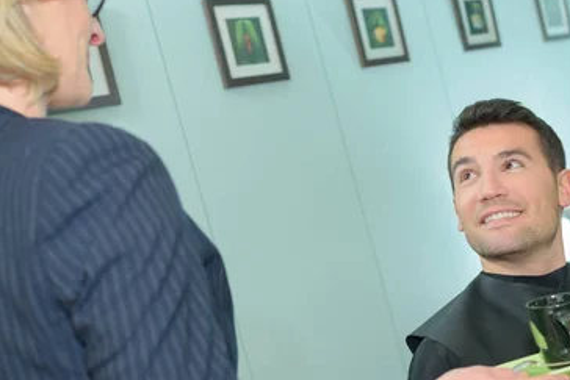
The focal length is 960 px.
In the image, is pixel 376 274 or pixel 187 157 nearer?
pixel 187 157

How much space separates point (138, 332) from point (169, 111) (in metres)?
2.23

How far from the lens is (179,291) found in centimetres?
91

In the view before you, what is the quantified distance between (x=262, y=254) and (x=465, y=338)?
1335 millimetres

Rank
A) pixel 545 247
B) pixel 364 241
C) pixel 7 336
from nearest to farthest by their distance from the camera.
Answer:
pixel 7 336
pixel 545 247
pixel 364 241

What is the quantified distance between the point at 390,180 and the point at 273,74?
73 centimetres

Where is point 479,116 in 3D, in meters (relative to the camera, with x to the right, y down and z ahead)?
(0.47, -0.18, 2.32)

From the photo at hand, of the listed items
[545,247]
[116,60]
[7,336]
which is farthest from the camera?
[116,60]

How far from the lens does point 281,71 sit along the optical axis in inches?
135

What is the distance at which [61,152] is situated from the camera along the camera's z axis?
0.92 metres

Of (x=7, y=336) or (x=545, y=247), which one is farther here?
(x=545, y=247)

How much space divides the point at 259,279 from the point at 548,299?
5.72 ft

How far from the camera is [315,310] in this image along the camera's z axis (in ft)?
11.0

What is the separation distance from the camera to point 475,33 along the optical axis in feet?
14.4

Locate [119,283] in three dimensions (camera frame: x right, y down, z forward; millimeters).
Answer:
(-149, 85, 886)

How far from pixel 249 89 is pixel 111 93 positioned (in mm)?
592

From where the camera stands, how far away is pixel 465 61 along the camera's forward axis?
4307 mm

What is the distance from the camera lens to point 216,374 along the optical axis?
919 mm

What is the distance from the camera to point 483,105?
233 centimetres

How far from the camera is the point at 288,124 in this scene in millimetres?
3435

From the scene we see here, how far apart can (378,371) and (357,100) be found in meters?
1.04

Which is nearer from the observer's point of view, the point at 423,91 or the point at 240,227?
the point at 240,227

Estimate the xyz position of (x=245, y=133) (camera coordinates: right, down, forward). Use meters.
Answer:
(-0.13, -0.19, 3.28)
